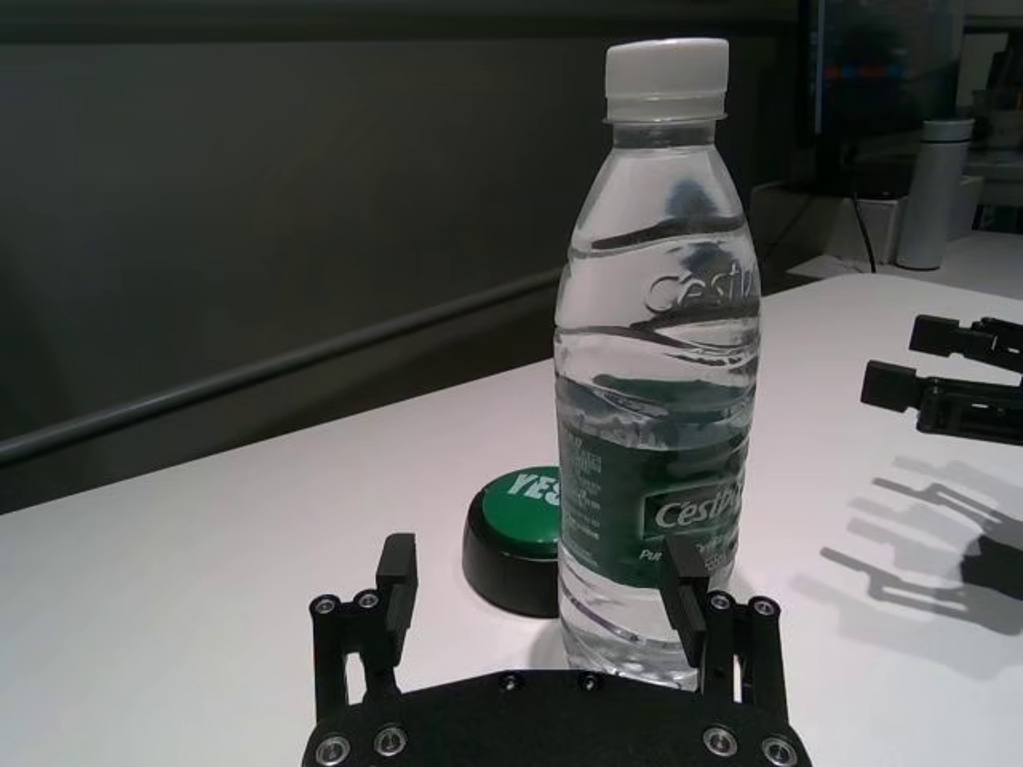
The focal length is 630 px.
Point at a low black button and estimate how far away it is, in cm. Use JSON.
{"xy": [515, 548], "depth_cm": 28.5}
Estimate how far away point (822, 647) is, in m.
0.258
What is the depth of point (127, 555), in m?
0.352
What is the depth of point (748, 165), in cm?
121.2
